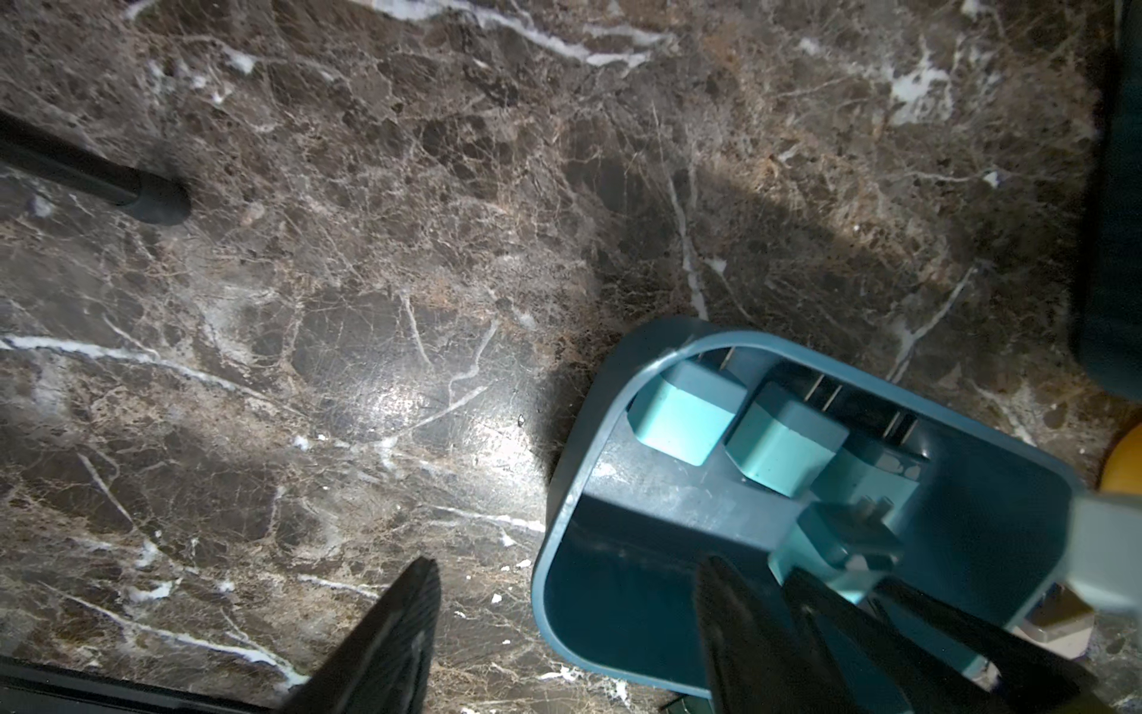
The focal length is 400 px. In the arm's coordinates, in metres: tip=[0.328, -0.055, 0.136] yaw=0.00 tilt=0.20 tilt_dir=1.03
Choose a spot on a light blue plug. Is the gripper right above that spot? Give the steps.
Light blue plug: at (684, 410)
Where the gripper would land: (540, 382)
Offset right in the image: about 0.065 m
Offset up in the image: about -0.004 m
Image right, in the arm's axes = (cos(yaw), sin(yaw)) = (cos(0.00), sin(0.00)) = (1.000, 0.000)
Image up, in the arm's axes = (-sin(yaw), cos(yaw)) = (0.000, 1.000)
Move = offset right * image right + offset up * image up = 0.065 * (1.000, 0.000) + (-0.004) * (0.000, 1.000) = (0.065, -0.004) m
Target = tip + move = (0.328, -0.055) + (0.065, -0.004) = (0.393, -0.059) m
Distance to move = sqrt(0.065^2 + (-0.004)^2) = 0.065 m
Lined up (within 0.02 m)? 0.065 >= 0.02, so no
